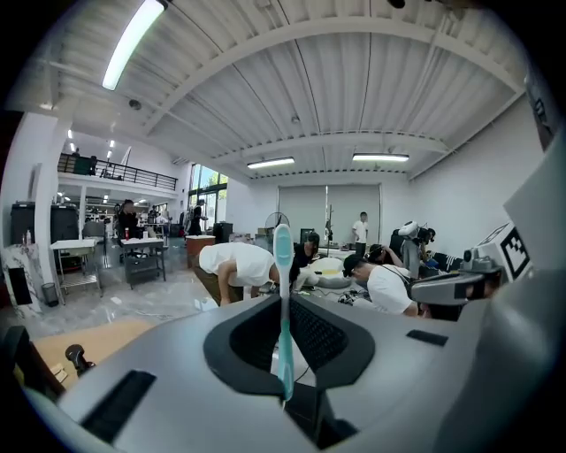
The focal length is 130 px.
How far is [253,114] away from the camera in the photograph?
1806 millimetres

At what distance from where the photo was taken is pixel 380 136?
1.905 meters

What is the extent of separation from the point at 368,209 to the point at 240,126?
4.139 meters

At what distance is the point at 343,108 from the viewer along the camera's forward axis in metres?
1.535

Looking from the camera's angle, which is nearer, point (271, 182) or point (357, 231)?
point (357, 231)

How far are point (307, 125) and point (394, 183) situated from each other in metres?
3.408

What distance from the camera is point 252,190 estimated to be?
479.4 centimetres

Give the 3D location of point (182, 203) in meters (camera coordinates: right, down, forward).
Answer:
(-3.919, -0.903, 4.398)

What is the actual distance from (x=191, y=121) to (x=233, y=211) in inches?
137.24

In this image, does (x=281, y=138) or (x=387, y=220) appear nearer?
(x=281, y=138)

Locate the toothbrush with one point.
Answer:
[283, 257]

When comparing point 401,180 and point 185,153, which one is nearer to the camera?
point 185,153

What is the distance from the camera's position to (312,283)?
2257 mm

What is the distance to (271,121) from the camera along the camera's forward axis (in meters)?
1.991

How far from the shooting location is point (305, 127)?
2.114 meters

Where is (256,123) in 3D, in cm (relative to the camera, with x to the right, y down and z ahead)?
(-50.7, -188.2, 203.2)

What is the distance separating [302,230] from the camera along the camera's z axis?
3957 mm

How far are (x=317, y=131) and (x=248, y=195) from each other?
11.079ft
